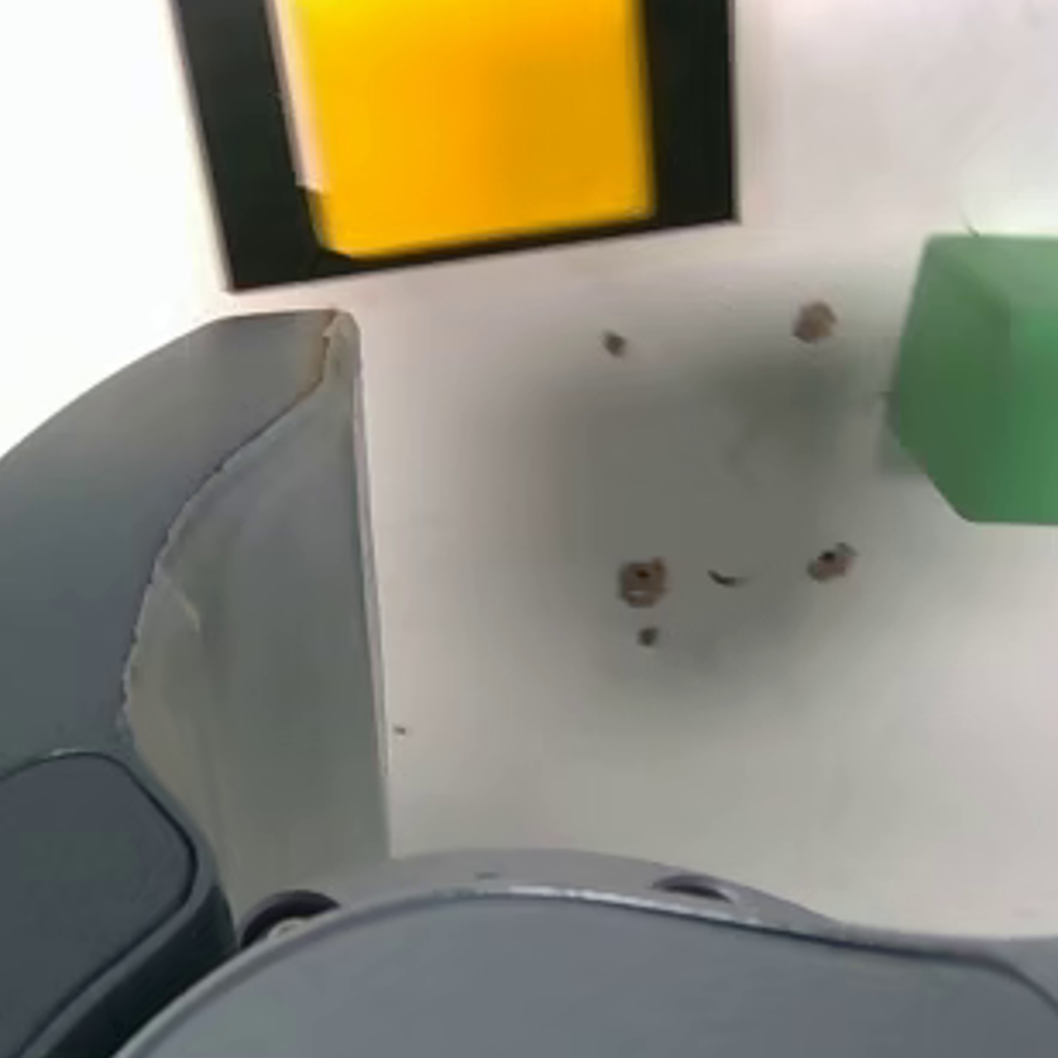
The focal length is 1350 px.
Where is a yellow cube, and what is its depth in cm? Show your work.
Location: (462, 15)
Opposite edges: (296, 77), (640, 32)
Span in pixels = sqrt((640 - 296)^2 + (77 - 32)^2) = 347 px
Physical span: about 4.1 cm
Distance from the camera = focal length * physical span / span in pixels = 1350 * 4.1 / 347 = 16.0 cm
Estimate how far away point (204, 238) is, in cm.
25.4
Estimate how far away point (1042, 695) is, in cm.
29.9
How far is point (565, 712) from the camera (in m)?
0.30
